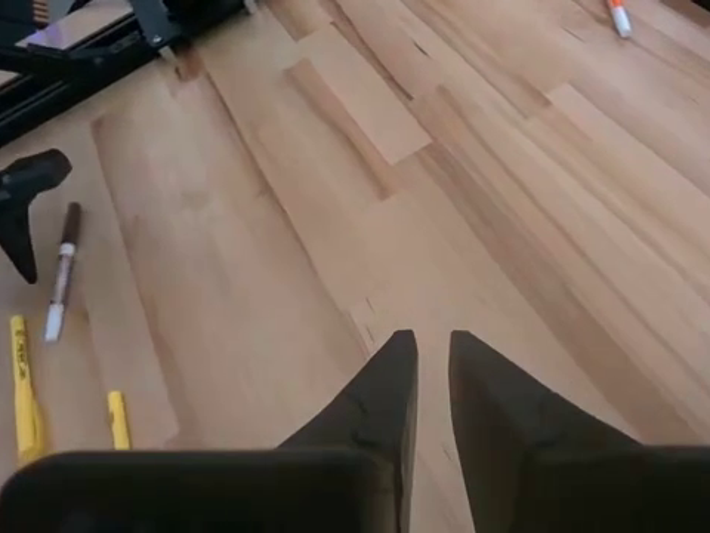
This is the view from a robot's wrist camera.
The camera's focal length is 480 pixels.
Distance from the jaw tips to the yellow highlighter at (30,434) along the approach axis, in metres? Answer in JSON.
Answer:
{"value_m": 0.186}
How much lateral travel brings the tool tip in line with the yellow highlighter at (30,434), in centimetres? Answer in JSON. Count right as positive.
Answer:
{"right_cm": -27.3}
